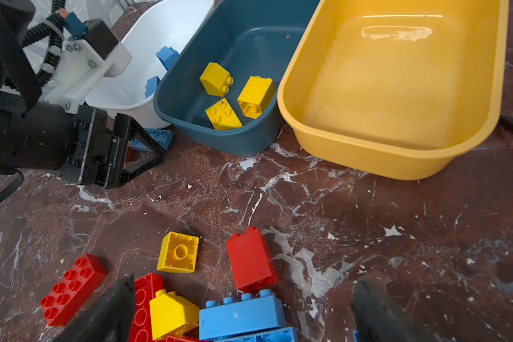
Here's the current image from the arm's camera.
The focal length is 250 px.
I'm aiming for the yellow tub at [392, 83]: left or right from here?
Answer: Right
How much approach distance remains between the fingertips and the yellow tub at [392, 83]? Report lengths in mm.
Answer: Approximately 220 mm
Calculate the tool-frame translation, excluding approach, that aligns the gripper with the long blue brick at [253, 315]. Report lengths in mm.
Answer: Right by 12 mm, then down by 102 mm
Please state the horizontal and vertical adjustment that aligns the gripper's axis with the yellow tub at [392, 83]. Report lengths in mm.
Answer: Right by 176 mm, then up by 24 mm
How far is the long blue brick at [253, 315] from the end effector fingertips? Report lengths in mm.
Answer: Approximately 116 mm
